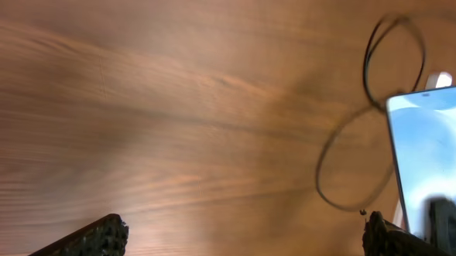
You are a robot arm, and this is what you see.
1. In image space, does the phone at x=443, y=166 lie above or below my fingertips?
Above
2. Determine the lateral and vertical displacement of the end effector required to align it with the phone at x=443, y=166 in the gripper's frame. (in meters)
Right by 0.187 m and down by 0.056 m
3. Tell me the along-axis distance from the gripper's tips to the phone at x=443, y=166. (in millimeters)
Around 133 mm
